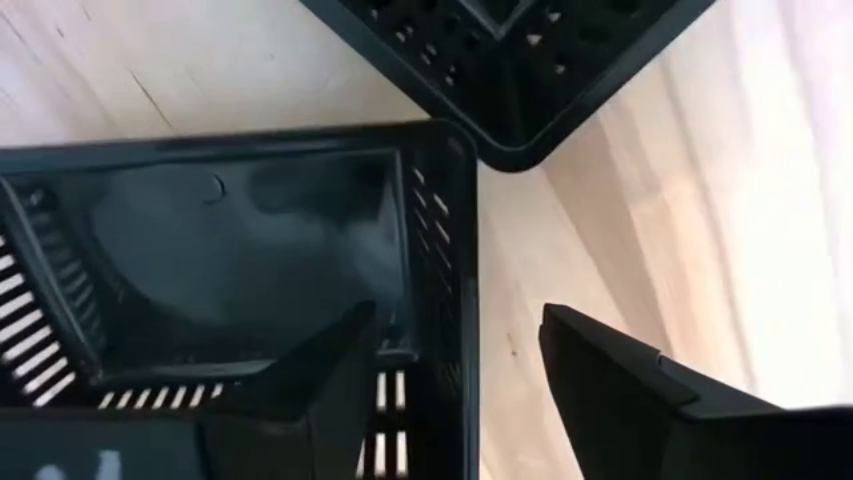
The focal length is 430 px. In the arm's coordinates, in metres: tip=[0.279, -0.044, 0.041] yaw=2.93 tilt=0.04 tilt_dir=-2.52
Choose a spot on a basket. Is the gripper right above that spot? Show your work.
Basket: at (196, 248)
Spot straight below the gripper: (460, 301)
Offset right in the picture ≈ -0.088 m
Offset up in the picture ≈ 0.001 m
Picture right, in the arm's axes = (cos(yaw), sin(yaw)) = (cos(2.93), sin(2.93)) = (-0.978, 0.210)
Picture up, in the arm's axes = (-sin(yaw), cos(yaw)) = (-0.210, -0.978)
Move = offset right * picture right + offset up * picture up = -0.088 * (-0.978, 0.210) + 0.001 * (-0.210, -0.978) = (0.086, -0.019) m
New position = tip + move = (0.279, -0.044) + (0.086, -0.019) = (0.365, -0.063) m
Distance to move = sqrt(0.086^2 + (-0.019)^2) = 0.088 m
Lined up (within 0.02 m)? 0.088 >= 0.02, so no
